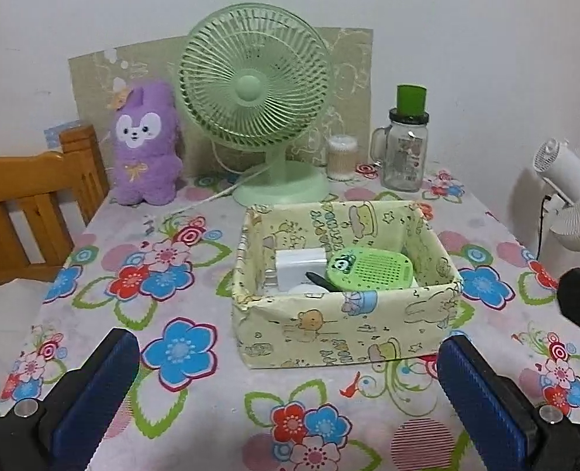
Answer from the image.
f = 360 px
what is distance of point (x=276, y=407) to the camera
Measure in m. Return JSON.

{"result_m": 0.301}

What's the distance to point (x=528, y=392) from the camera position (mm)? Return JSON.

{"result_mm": 281}

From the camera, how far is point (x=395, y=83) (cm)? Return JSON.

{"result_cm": 67.1}

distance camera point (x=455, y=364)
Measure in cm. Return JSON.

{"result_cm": 9.9}

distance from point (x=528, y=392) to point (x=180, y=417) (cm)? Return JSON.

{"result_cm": 34.3}

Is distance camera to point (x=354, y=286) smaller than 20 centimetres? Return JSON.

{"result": false}

